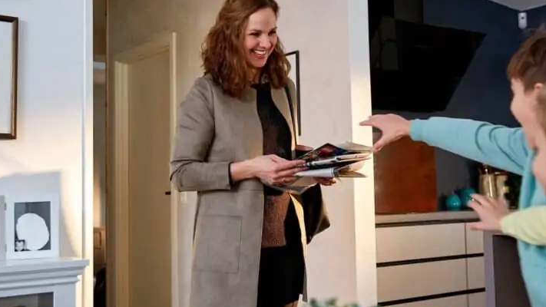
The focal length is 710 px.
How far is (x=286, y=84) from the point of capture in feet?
7.08

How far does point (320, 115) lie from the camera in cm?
326

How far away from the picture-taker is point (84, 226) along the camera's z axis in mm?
2254

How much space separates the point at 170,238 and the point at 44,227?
7.14ft

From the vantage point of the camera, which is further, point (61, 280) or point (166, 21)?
point (166, 21)

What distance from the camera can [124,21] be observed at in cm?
472

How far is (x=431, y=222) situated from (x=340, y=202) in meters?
0.84

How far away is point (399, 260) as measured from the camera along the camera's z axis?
3.57 meters

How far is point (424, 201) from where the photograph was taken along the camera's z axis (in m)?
4.27

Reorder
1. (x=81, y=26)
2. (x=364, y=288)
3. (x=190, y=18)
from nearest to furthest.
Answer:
(x=81, y=26) < (x=364, y=288) < (x=190, y=18)

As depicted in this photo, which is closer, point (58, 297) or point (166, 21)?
point (58, 297)

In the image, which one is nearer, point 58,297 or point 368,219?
point 58,297

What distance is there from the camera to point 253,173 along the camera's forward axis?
1908 mm

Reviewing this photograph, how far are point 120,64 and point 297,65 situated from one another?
1.77m

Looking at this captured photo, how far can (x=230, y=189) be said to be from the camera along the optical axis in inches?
77.0

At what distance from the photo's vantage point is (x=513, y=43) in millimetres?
5184

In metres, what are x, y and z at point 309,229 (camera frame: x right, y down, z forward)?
(0.11, 0.23, 2.13)

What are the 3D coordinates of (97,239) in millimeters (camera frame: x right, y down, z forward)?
(-1559, 762, 6376)

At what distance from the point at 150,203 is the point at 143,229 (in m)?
0.21

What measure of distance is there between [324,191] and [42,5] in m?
1.51

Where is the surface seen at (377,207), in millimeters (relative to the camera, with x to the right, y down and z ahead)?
(595, 308, 4011)

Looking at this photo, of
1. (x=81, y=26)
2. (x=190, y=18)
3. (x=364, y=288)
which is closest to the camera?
(x=81, y=26)

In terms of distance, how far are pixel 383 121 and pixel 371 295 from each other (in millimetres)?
1393
